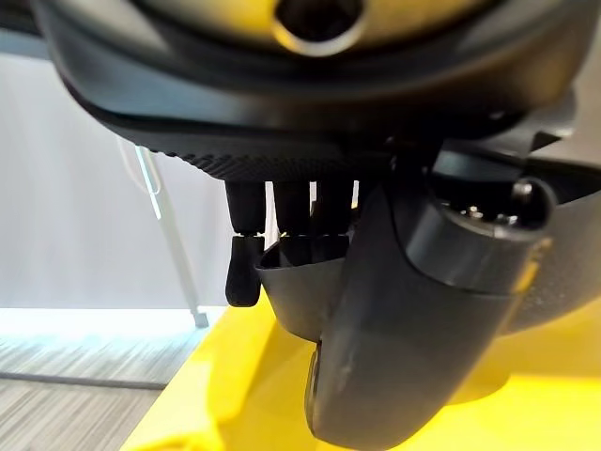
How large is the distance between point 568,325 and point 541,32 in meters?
0.18

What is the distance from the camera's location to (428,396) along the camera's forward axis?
0.07 m

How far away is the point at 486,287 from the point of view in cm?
5.8

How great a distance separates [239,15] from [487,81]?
0.131 ft

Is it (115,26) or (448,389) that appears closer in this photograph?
(115,26)

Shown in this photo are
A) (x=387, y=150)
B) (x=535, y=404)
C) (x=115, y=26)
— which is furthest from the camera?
(x=535, y=404)

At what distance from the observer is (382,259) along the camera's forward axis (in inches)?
2.60

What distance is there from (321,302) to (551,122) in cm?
7.3

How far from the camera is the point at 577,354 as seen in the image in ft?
0.51

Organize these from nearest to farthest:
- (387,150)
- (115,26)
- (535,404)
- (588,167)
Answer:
(115,26) < (387,150) < (588,167) < (535,404)

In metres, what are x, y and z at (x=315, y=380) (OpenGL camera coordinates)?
(0.000, -0.047, -0.093)

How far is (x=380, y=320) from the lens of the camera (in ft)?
0.23

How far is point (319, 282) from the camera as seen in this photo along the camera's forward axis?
3.66 inches

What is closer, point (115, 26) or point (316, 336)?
point (115, 26)

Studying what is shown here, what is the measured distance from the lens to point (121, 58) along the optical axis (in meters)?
0.05

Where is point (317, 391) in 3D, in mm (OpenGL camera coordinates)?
(1, -50, -93)

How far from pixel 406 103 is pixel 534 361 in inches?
7.05

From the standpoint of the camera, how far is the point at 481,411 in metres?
0.14

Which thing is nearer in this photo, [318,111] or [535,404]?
[318,111]

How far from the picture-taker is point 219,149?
6.7 cm

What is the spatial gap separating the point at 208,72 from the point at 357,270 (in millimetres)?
52

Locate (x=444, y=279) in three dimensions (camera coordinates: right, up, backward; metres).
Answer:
(0.027, -0.009, -0.060)

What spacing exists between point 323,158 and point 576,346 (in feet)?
0.61
